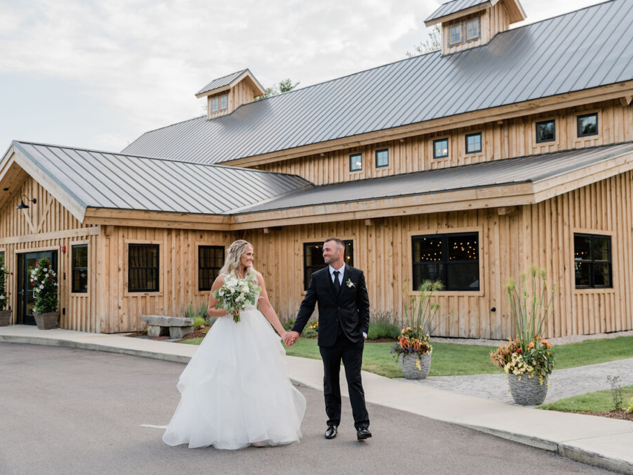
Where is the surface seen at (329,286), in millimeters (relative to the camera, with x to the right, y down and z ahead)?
(131, 484, 6339)

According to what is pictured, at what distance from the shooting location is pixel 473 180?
14336 millimetres

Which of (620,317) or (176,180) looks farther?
(176,180)

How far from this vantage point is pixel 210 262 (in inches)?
746

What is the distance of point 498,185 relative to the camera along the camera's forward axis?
497 inches

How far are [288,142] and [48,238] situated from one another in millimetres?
9031

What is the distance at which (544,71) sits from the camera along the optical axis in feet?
57.6

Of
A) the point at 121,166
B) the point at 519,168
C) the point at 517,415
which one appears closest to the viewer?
the point at 517,415

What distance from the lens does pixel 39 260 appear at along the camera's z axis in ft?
61.3

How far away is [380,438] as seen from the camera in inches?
250

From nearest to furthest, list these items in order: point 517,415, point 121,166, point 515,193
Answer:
1. point 517,415
2. point 515,193
3. point 121,166

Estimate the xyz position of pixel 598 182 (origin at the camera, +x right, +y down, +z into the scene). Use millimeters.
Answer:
(6844, -1344, 15438)

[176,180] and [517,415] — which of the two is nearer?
[517,415]

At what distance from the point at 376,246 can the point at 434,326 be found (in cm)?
253

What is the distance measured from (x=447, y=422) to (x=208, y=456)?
2.66 m

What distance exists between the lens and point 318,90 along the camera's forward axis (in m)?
27.2

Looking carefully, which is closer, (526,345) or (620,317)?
(526,345)

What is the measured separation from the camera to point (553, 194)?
1252 cm

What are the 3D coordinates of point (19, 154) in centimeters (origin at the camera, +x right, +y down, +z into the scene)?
(-842, -234, 1845)

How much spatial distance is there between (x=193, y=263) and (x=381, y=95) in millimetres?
9225

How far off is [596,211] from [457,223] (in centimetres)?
363

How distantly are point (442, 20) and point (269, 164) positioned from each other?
26.8ft

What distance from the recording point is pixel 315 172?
22.8 metres
